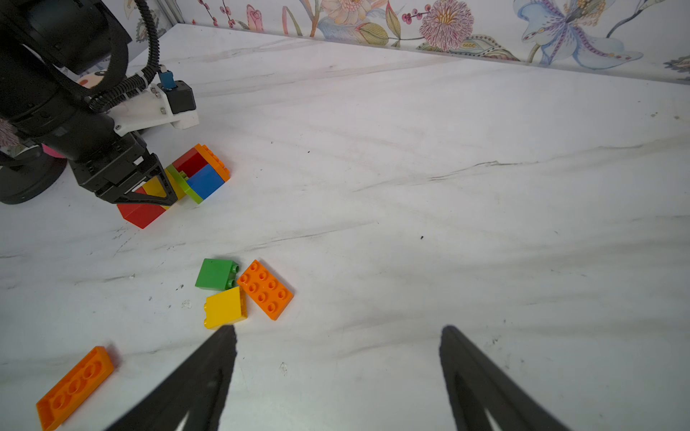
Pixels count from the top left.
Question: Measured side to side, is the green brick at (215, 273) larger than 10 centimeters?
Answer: no

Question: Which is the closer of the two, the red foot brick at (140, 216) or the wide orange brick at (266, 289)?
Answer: the wide orange brick

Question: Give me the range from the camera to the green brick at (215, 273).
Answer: 28.5 centimeters

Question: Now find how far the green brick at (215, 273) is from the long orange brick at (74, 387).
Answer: 16.9 centimeters

